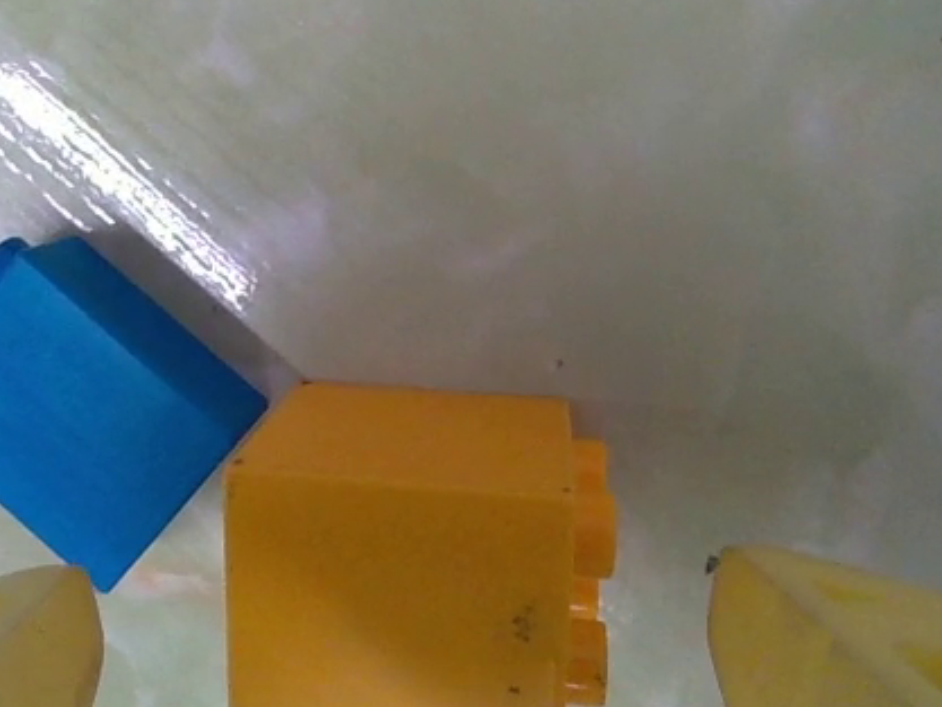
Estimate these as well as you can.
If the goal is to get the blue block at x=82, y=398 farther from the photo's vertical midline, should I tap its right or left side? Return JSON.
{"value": "right"}
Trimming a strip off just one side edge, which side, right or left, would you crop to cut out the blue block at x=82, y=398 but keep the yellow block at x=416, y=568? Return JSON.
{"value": "left"}
